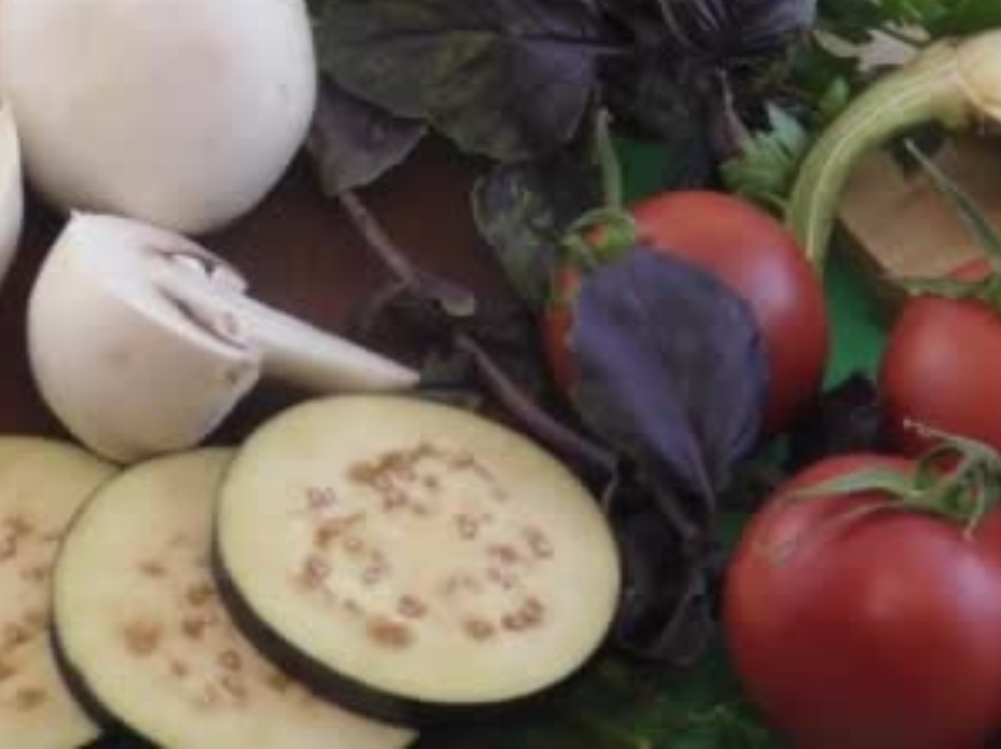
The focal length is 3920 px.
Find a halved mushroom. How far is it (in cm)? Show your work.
Pixel: (166, 340)
Opposite edges: (28, 317), (414, 384)
Span in the image = √((414 - 28)² + (384 - 317)²) = 392 px
True span ≈ 6.7 cm
Depth = focal length · true span / span in the image = 3920 · 6.7 / 392 = 67.0 cm
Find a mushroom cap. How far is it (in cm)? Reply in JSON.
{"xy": [152, 58], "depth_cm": 69.2}
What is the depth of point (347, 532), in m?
0.652
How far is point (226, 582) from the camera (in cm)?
64.1
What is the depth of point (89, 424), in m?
0.678
